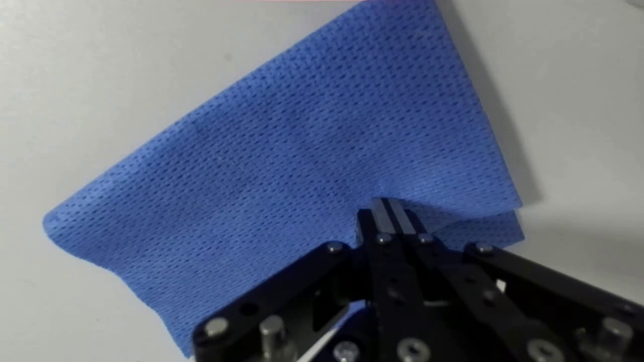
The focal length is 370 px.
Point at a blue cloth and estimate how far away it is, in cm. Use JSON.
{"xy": [251, 170], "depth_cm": 16.0}
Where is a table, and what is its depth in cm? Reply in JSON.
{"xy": [125, 75], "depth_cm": 15.8}
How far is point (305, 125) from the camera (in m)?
0.151
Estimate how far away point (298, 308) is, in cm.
9.5
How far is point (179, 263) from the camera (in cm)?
17.7
